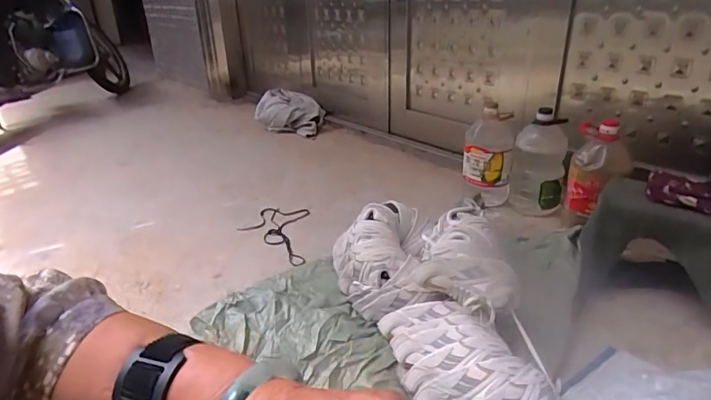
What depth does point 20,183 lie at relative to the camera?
222.1 centimetres

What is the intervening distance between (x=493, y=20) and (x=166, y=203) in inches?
63.95

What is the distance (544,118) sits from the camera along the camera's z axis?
4.600 ft

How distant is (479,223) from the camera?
1051mm

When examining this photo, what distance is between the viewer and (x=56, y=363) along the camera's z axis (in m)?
0.269

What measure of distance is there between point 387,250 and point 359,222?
0.429 ft

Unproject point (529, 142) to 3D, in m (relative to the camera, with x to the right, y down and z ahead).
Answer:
(0.555, -0.185, 1.457)

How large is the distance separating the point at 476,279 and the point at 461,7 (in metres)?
1.537

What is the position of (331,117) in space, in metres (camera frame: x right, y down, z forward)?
(-0.129, -0.451, 2.497)

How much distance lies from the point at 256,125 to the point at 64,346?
8.253 feet

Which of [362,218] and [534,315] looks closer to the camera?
[534,315]

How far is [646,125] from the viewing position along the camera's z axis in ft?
4.552

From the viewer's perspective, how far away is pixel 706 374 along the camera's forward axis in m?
0.601

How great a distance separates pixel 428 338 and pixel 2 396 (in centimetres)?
76.3

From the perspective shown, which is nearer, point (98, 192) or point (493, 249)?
point (493, 249)

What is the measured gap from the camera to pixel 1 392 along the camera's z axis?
0.802 ft

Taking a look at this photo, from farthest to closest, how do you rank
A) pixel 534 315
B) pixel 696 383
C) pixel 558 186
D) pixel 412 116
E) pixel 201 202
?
pixel 412 116 > pixel 201 202 > pixel 558 186 > pixel 534 315 > pixel 696 383

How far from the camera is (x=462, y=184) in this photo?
1682mm

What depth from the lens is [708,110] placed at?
4.166 feet

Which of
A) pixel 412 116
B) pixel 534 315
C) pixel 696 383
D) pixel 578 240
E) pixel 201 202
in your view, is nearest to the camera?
pixel 696 383

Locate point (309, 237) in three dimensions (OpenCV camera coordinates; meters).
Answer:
(-0.147, 0.120, 1.464)

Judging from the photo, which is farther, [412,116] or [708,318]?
[412,116]

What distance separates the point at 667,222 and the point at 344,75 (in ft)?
6.124
